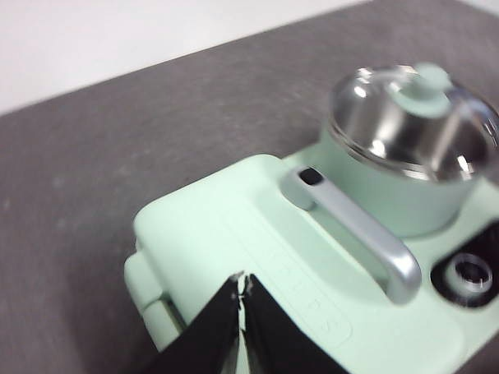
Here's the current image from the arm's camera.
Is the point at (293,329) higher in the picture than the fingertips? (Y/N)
N.
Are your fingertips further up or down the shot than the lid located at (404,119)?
Down.
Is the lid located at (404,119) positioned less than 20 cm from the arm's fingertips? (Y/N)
N.
